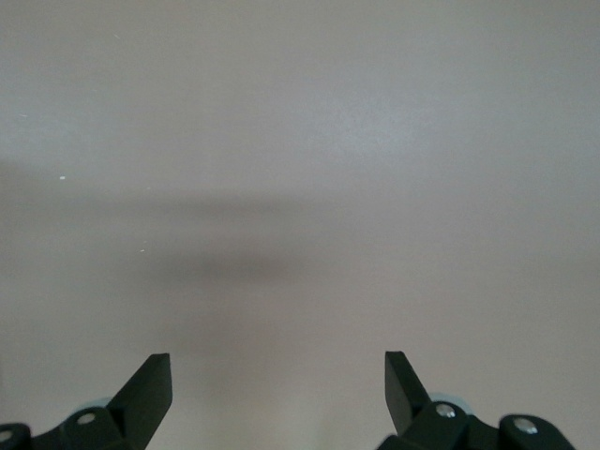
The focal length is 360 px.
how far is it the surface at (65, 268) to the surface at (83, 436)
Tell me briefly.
Best guess: 57.2 centimetres.
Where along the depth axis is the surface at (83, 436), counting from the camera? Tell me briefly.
I'd say 9.6 centimetres.
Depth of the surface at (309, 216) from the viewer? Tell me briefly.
About 54.3 centimetres from the camera.
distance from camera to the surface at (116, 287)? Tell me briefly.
The depth is 57.4 centimetres.
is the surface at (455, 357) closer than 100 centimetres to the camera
yes
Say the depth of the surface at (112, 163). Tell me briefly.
Approximately 53.9 centimetres.
